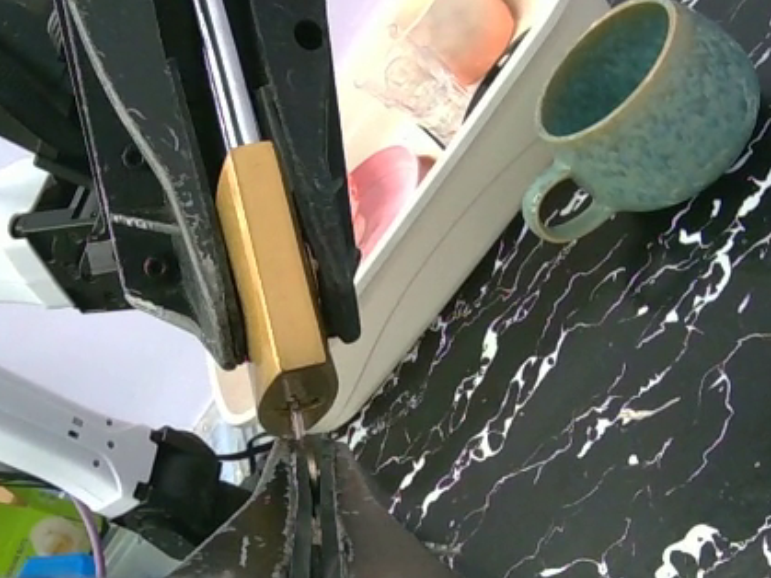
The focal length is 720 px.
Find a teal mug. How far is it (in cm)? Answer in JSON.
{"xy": [646, 111], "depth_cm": 36.4}
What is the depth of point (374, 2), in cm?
73.6
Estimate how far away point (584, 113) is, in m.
0.445
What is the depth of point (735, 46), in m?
0.377
